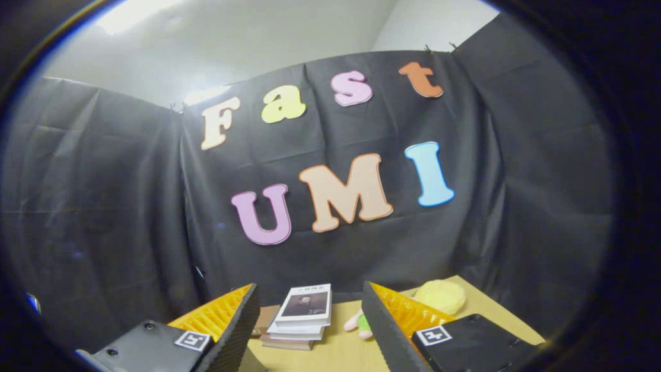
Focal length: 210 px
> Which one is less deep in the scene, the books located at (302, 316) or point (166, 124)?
books located at (302, 316)
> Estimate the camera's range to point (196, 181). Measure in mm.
1002
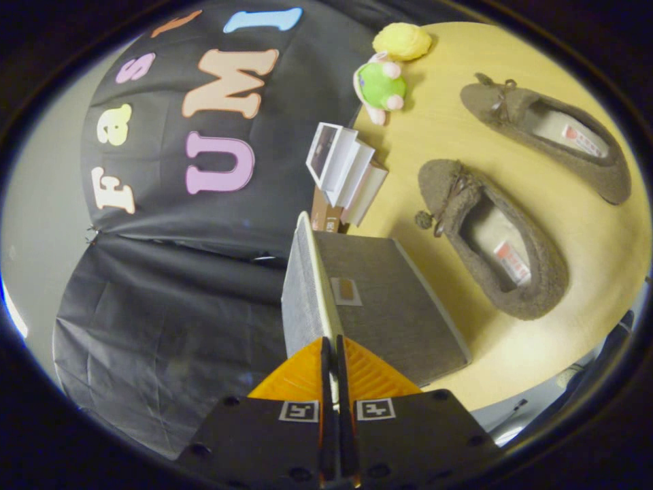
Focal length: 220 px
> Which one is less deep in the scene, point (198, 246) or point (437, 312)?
point (437, 312)
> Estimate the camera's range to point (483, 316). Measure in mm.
202
